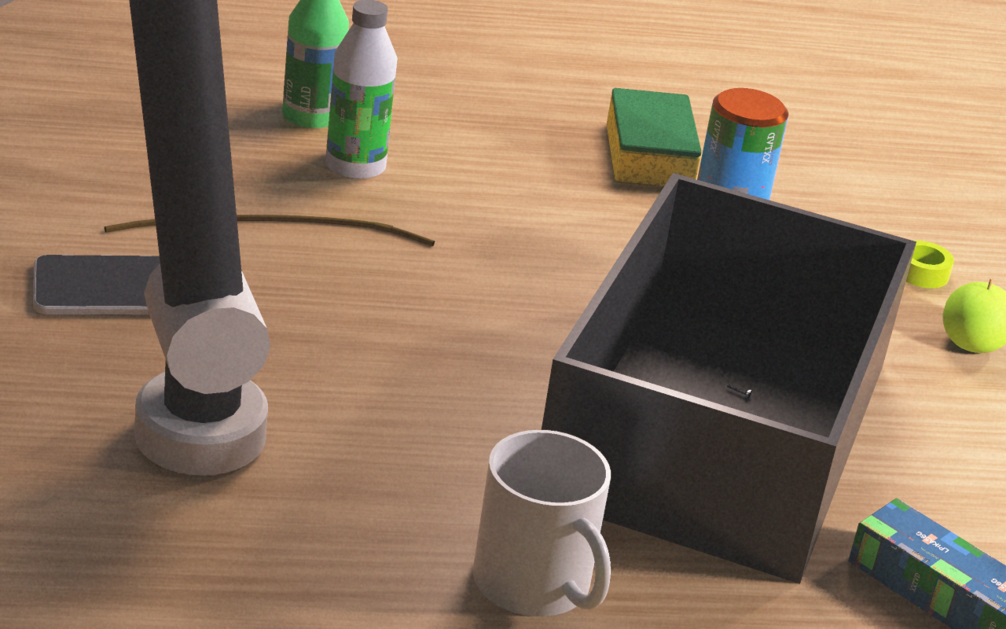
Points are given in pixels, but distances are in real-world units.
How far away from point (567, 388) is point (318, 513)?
0.193m

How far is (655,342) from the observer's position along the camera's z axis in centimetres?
164.3

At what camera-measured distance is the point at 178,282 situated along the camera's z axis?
4.482 ft

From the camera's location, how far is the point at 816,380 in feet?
5.330

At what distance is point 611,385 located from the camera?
1.390 metres

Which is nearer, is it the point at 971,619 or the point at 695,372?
the point at 971,619

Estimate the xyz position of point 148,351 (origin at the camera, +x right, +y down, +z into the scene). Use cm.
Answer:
(-27.0, 2.8, 155.2)

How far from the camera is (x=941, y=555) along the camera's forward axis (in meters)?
1.403

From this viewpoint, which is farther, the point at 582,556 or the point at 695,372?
the point at 695,372

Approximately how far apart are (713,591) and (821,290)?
33.5cm

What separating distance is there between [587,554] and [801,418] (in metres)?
0.302

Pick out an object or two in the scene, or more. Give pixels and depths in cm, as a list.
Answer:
- bottle (361,95): 176.6 cm

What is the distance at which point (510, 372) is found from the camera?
1588 mm

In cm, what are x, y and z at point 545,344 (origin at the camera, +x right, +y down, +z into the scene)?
(3.3, 2.4, 162.6)

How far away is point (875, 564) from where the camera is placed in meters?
1.425

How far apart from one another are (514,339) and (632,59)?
1.795 ft

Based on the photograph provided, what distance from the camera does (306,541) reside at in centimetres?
139.0

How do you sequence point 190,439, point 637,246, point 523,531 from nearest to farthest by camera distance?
point 523,531 < point 190,439 < point 637,246
